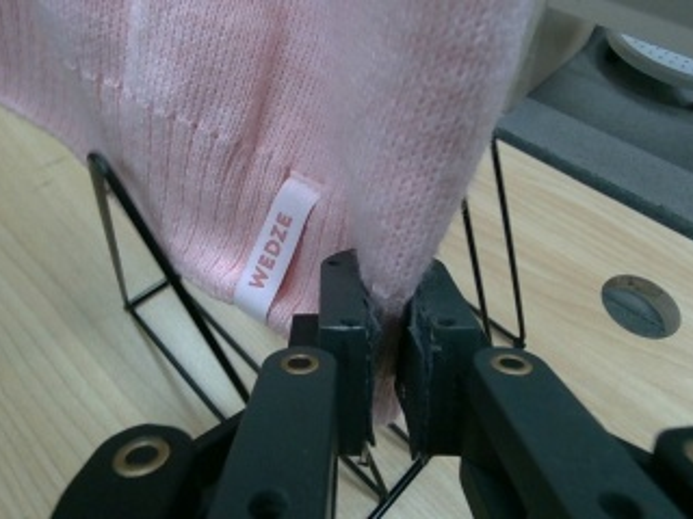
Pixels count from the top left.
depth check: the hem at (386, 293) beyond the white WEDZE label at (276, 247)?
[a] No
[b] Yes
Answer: [a] No
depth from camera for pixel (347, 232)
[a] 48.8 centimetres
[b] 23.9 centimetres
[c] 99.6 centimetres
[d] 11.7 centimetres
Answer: [d] 11.7 centimetres
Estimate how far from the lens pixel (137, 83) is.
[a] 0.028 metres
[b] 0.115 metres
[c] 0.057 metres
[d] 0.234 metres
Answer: [b] 0.115 metres
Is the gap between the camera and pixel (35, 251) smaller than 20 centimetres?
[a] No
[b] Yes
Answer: [a] No
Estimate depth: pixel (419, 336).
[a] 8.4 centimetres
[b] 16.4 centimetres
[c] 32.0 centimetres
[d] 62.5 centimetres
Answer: [a] 8.4 centimetres
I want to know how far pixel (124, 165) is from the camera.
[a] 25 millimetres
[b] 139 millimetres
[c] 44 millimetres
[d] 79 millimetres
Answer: [b] 139 millimetres
